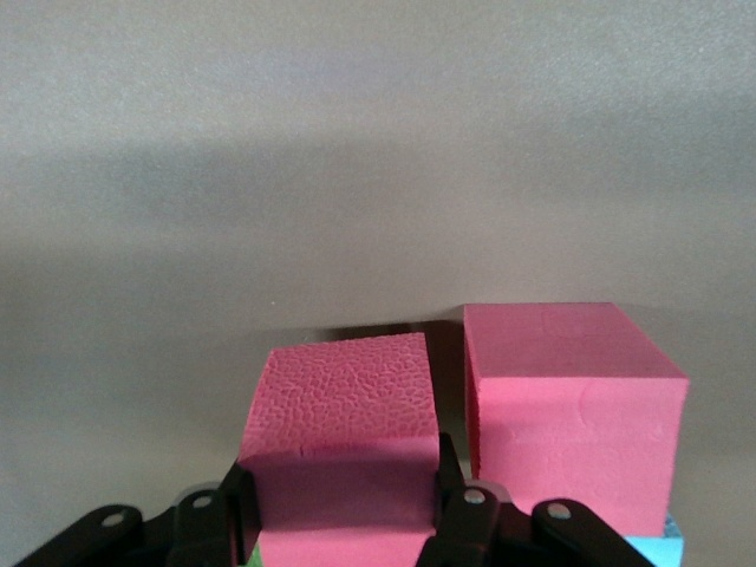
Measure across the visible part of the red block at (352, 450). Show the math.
Real size: about 5.7 cm
Edge pixels: (240, 450), (437, 450)
Size in the image = 437 - 240 = 197 px
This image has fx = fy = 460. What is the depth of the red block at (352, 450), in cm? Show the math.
Distance from the camera = focal length * real size / size in the image = 460 * 5.7 / 197 = 13.3 cm
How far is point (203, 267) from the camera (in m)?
0.199
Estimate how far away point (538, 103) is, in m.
0.163
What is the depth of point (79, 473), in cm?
25.0
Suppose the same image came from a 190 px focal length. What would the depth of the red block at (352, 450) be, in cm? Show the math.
Distance from the camera = focal length * real size / size in the image = 190 * 5.7 / 197 = 5.5 cm
